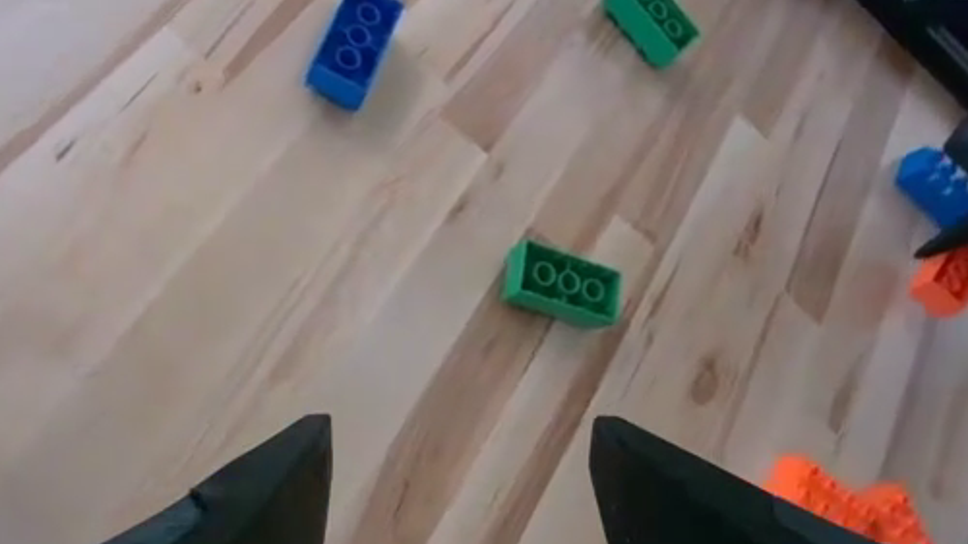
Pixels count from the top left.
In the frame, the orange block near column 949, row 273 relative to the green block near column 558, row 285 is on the right.
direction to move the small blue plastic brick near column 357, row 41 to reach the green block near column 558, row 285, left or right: right
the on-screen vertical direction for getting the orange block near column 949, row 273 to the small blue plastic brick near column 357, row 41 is up
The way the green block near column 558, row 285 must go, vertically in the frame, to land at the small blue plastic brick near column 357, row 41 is up.
